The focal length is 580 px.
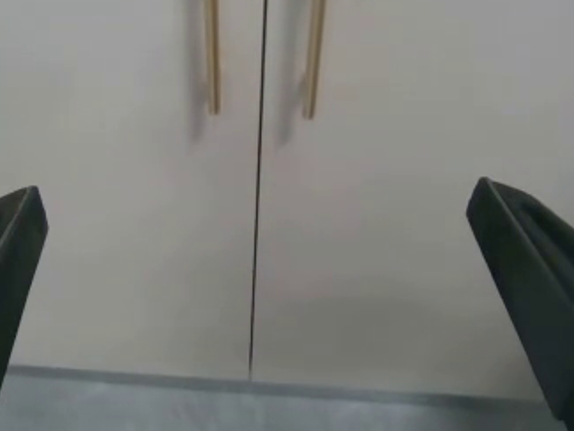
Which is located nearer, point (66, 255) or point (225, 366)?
point (66, 255)

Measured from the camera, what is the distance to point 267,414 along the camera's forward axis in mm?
818

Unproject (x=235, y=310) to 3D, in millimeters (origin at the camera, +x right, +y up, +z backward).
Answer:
(-61, -109, -656)

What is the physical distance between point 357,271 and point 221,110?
0.237 meters

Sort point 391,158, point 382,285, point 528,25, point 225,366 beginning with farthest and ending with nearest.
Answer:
point 225,366, point 382,285, point 391,158, point 528,25

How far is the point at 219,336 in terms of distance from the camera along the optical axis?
2.267 feet

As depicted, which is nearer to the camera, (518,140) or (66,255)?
(518,140)

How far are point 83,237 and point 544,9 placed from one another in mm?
451

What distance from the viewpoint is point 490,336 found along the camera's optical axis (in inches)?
27.00

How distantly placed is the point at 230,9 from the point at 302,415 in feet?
1.967

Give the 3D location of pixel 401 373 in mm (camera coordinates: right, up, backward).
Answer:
(142, -200, -739)

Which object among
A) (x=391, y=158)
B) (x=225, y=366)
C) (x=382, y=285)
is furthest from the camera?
(x=225, y=366)

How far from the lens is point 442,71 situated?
0.456m

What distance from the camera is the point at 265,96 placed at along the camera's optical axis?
0.469 metres

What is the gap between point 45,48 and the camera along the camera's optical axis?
0.435m

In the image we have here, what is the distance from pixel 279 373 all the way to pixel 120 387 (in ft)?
0.827

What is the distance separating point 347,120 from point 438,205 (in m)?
0.131

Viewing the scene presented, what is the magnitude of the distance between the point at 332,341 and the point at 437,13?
0.406 m

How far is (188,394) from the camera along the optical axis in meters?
0.822

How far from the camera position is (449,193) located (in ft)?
1.773

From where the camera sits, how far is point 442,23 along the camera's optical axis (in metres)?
0.431

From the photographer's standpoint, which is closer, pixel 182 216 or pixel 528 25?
pixel 528 25

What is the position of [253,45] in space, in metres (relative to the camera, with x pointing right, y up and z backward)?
(-0.027, 0.130, -0.439)
